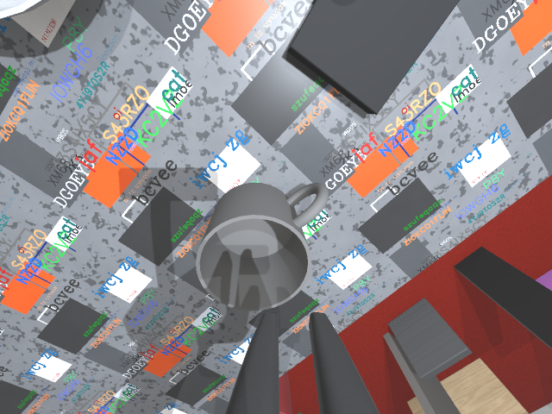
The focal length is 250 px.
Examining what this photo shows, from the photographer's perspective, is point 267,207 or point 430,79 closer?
point 267,207

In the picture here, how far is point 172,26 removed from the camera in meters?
0.195

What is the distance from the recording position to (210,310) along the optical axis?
310mm

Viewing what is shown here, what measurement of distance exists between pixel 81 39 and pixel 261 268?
250 millimetres

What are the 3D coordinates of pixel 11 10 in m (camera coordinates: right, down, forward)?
(-0.155, -0.115, 0.144)

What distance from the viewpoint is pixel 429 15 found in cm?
18.8

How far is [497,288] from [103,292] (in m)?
1.445

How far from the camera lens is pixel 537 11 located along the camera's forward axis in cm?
20.9

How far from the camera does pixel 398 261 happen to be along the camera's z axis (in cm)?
30.2

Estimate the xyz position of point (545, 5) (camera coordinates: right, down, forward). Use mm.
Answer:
(228, -170, 208)

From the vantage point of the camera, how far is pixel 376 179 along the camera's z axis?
258mm

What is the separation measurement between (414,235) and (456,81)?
0.531ft

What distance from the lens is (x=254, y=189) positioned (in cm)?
23.0

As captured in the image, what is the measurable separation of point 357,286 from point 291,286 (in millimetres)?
136

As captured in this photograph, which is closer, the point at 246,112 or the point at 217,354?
the point at 246,112

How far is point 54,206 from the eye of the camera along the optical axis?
24.4cm

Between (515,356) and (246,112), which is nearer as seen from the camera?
(246,112)
